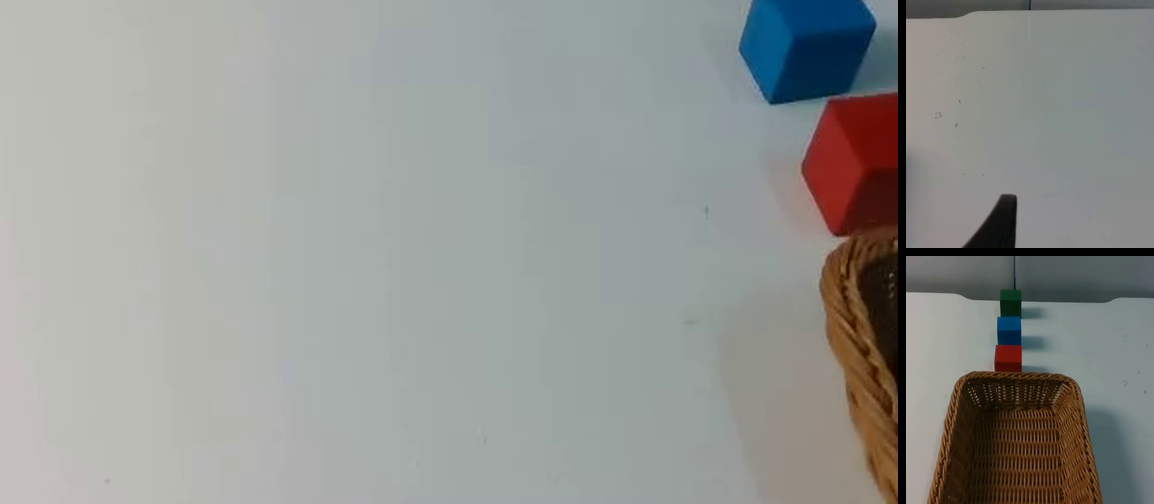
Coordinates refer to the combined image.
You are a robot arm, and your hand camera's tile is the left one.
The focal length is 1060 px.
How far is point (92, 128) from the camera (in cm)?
58.1
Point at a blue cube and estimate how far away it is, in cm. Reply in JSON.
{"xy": [809, 33], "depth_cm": 56.4}
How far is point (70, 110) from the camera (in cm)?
59.0
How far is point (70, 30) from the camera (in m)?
0.63
